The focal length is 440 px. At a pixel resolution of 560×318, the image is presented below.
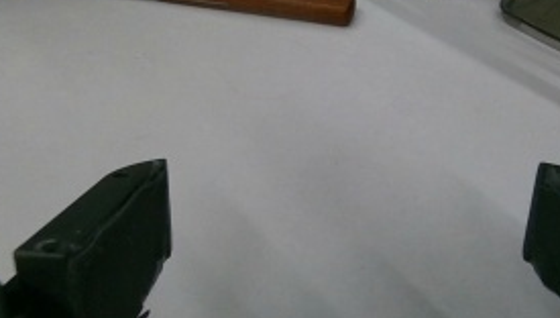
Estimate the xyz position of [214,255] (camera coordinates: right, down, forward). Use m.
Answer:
(-0.019, 0.029, 0.133)

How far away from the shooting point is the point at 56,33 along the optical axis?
21.0 centimetres

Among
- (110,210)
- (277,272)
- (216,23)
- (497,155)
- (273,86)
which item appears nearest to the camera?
(110,210)

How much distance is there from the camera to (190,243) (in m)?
0.136

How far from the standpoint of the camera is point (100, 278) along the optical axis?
64mm

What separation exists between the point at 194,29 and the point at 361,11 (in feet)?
0.257

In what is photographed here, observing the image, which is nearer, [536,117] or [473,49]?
[536,117]

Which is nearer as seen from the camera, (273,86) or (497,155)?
(497,155)

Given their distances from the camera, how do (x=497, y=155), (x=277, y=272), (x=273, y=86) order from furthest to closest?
1. (x=273, y=86)
2. (x=497, y=155)
3. (x=277, y=272)

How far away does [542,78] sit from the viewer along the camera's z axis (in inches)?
6.75

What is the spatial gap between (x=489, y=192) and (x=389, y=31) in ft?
0.292

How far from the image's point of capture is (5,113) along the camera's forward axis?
0.586 ft

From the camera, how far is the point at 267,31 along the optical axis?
20.0cm

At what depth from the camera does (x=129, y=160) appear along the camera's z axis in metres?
0.159

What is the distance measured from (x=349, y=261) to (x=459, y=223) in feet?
0.121

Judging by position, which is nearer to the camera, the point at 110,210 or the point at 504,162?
the point at 110,210

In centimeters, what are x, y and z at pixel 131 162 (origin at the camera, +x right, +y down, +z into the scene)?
(-5.2, 0.1, 15.8)

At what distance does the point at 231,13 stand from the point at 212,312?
0.142 m

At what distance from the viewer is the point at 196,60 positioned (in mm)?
191

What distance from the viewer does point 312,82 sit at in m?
0.177

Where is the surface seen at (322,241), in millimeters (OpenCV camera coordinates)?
(13, 25, 134)

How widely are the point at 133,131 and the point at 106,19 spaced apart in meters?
0.079
